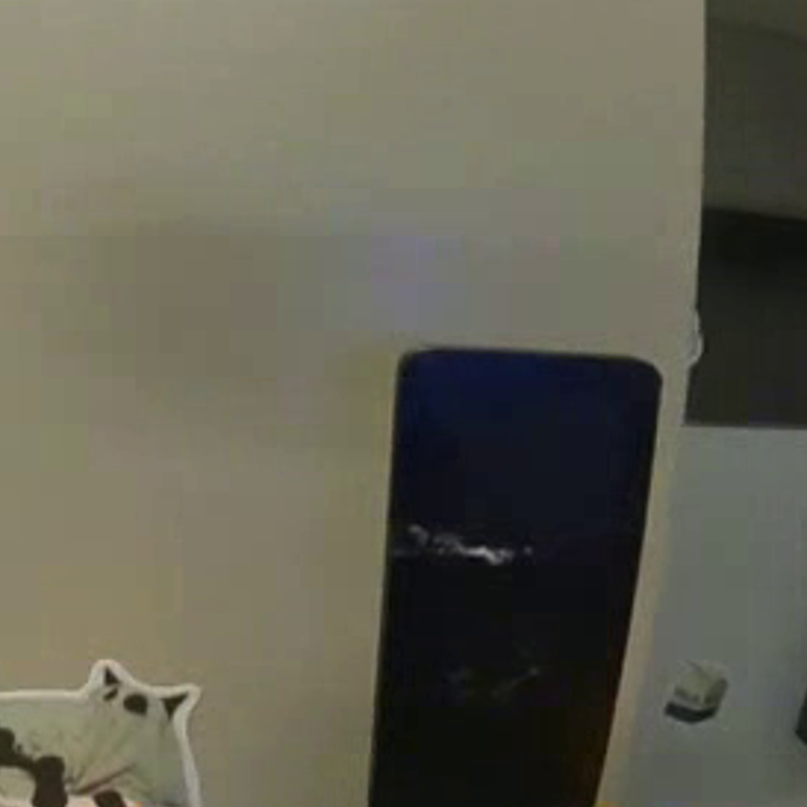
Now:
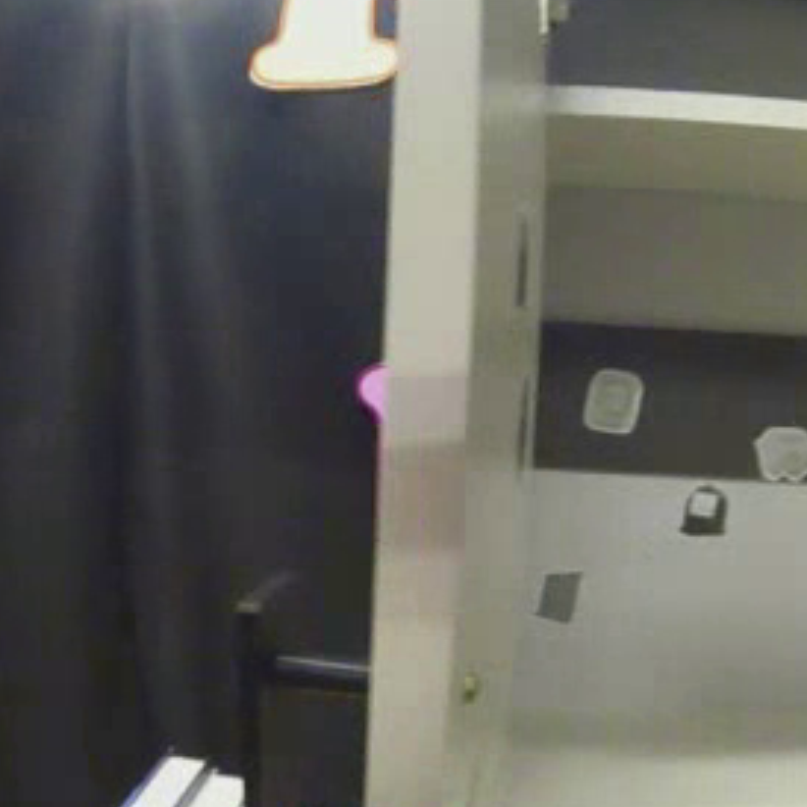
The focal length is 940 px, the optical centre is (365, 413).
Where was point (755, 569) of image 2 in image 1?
hidden
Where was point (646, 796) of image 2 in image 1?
out of view
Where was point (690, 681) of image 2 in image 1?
hidden
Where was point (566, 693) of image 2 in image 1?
hidden
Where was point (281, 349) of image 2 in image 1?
out of view
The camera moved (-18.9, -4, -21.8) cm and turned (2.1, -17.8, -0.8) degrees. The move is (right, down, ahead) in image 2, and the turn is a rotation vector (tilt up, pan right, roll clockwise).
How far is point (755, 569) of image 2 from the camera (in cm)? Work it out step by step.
Match in image 1: hidden, so can't triangulate
Depth ≈ 68.0 cm
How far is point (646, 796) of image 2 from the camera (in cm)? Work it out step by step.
Match in image 1: out of view, so can't triangulate
Depth ≈ 56.9 cm
